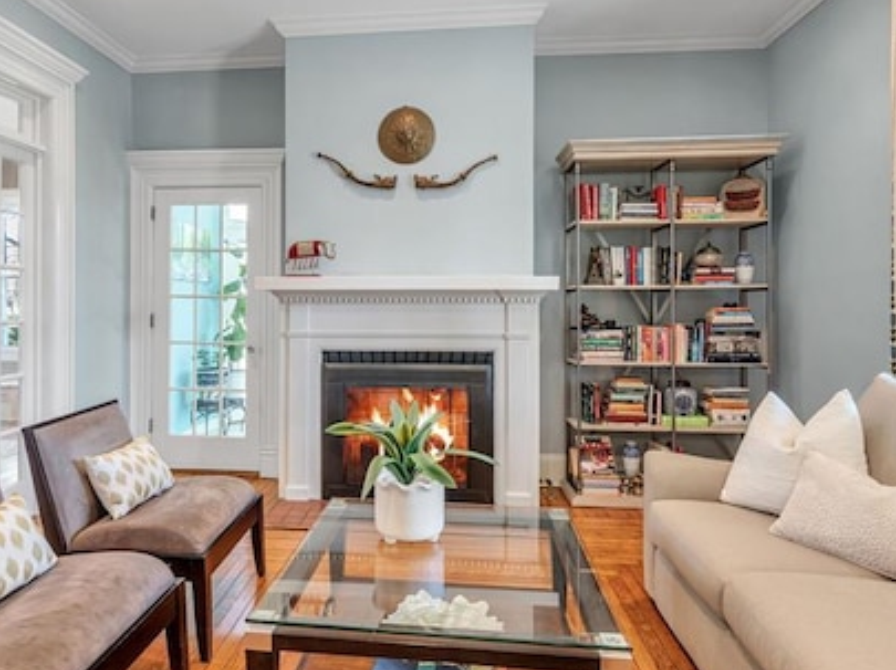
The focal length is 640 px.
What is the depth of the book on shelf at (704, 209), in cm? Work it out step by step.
Edges: (678, 208), (723, 208)
Actual size ≈ 26.2 cm
Size in the image = 723 − 678 = 45 px
Depth = focal length × actual size / size in the image = 640 × 26.2 / 45 = 372.6 cm
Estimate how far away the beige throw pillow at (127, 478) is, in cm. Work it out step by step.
Edges: (94, 492), (160, 453)
Actual size ≈ 27.1 cm
Size in the image = √((160 − 94)² + (492 − 453)²) = 77 px
Depth = focal length × actual size / size in the image = 640 × 27.1 / 77 = 225.2 cm
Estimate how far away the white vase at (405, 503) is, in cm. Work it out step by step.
Edges: (388, 471), (388, 543)
Actual size ≈ 22.9 cm
Size in the image = 543 − 471 = 72 px
Depth = focal length × actual size / size in the image = 640 × 22.9 / 72 = 203.6 cm
